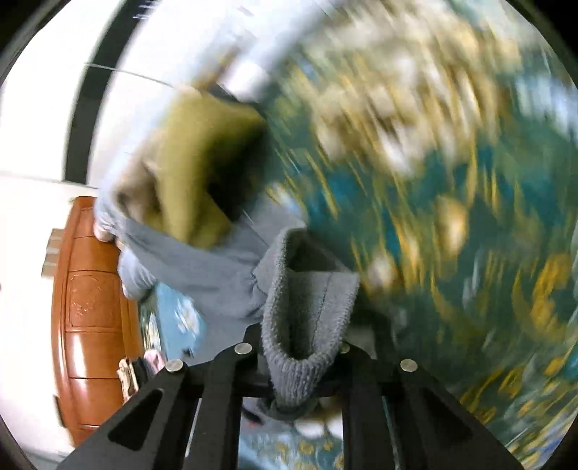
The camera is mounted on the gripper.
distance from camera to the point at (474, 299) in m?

0.120

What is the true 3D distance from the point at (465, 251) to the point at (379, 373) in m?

0.130

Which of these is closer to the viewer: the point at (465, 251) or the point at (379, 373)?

point at (379, 373)

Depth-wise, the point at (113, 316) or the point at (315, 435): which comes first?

point at (315, 435)

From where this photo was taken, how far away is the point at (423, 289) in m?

0.155

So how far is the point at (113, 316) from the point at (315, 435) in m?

1.277

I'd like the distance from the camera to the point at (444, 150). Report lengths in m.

0.148

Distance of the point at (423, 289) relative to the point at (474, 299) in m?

0.046

